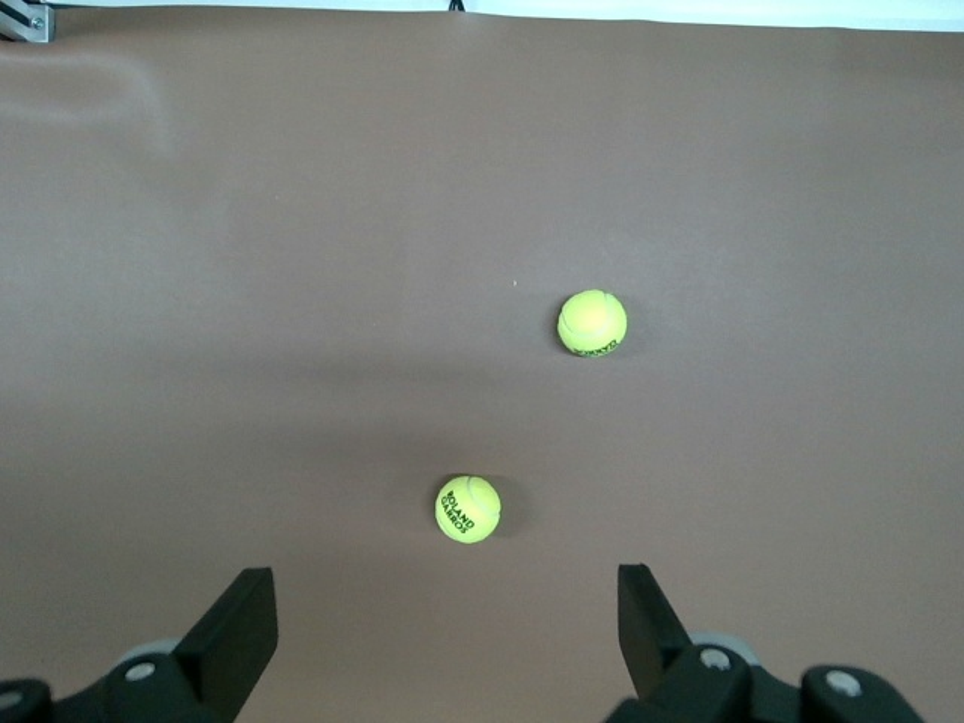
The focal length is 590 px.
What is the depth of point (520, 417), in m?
0.64
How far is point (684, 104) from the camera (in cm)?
60.0
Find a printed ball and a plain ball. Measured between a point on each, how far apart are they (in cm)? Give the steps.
Printed ball: pixel (469, 508), depth ≈ 58.9 cm
Plain ball: pixel (591, 323), depth ≈ 56.6 cm
Offset across the image ≈ 22.0 cm
Depth offset = 58.9 - 56.6 = 2.3 cm
Straight-line distance = √(offset across the image² + depth offset²) = √(22.0² + 2.3²) = 22.1 cm
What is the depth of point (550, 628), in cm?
65.2
